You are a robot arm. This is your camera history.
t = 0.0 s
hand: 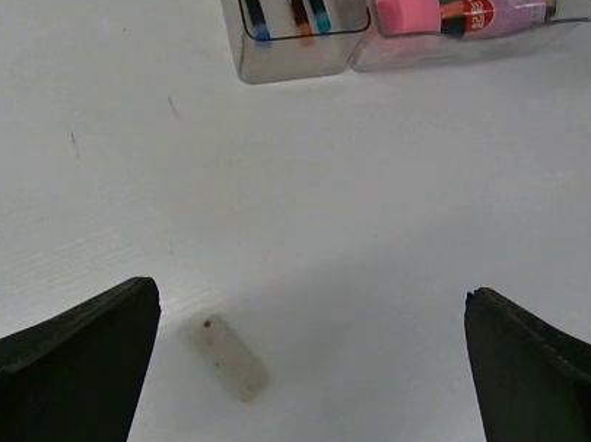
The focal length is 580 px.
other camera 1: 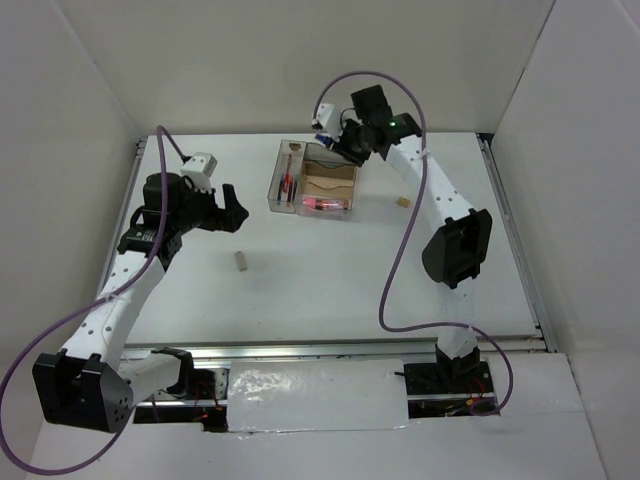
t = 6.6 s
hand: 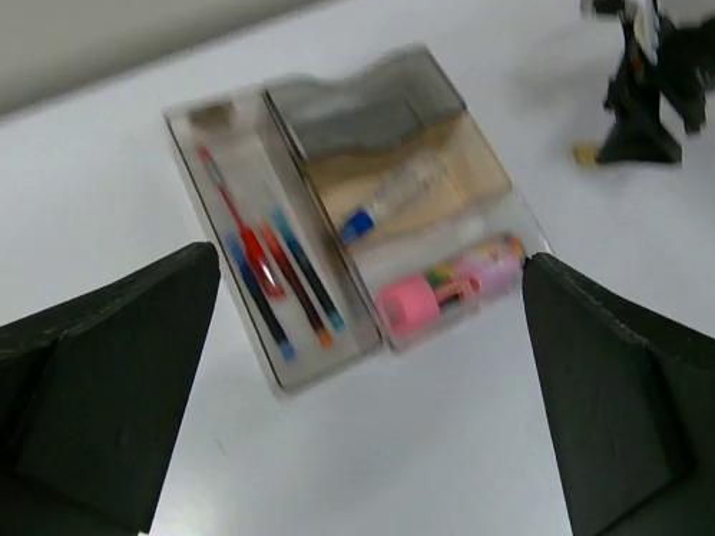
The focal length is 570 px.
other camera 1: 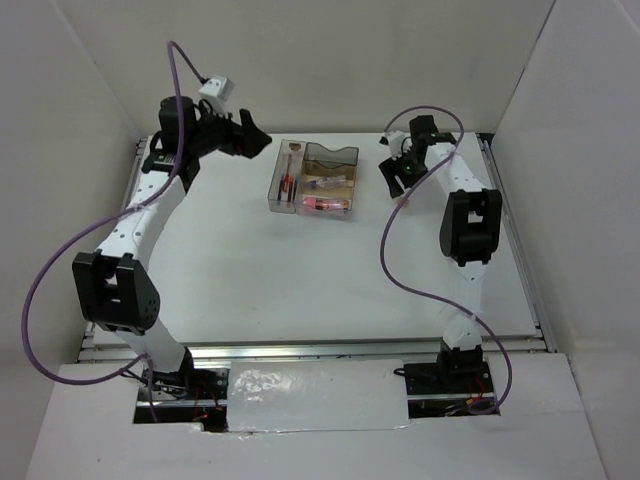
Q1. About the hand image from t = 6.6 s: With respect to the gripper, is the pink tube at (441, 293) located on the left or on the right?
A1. Right for the pink tube at (441, 293).

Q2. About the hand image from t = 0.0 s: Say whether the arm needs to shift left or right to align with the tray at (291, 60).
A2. Easy: left.

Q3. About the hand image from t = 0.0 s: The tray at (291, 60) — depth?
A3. Looks like 0.36 m.

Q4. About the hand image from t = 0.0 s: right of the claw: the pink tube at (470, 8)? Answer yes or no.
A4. yes

